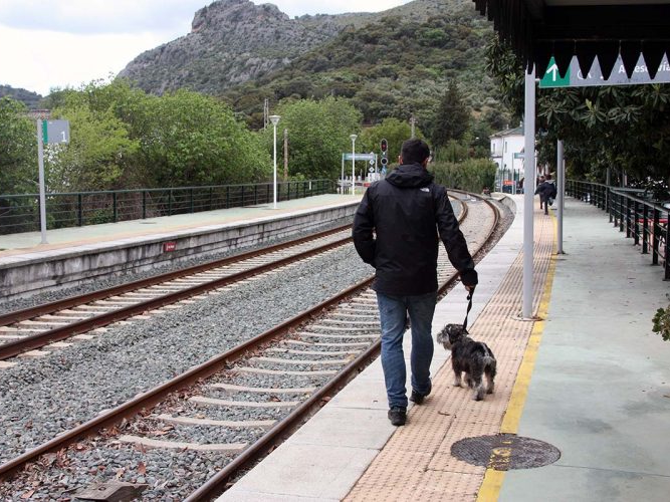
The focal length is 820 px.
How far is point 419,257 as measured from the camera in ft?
18.5

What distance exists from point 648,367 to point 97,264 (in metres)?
11.5

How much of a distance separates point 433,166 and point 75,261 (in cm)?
6307

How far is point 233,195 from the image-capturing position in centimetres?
3372

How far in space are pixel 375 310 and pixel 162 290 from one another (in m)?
4.18

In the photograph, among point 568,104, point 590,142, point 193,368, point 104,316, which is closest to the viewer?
point 193,368

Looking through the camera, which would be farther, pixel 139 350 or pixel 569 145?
pixel 569 145

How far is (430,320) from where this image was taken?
593 centimetres

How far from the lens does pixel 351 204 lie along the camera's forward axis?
35.3 metres

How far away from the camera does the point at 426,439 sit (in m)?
5.55

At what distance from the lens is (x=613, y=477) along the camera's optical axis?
4741 millimetres

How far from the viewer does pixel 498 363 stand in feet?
25.5

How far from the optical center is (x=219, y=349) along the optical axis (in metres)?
9.58

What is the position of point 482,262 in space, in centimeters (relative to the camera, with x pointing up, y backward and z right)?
(-24, -1701, 307)

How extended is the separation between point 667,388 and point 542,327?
2.80 metres

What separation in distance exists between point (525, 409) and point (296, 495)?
2337 millimetres

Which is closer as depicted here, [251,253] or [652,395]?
[652,395]

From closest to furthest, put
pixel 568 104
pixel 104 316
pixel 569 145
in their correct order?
pixel 104 316 < pixel 568 104 < pixel 569 145

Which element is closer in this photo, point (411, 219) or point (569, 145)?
point (411, 219)

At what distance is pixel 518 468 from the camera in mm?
4910

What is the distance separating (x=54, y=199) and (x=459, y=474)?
2075cm

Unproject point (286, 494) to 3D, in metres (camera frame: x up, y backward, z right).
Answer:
(-1.37, -4.60, -0.27)

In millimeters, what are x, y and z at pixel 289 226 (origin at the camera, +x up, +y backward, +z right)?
(818, -27162, -1503)
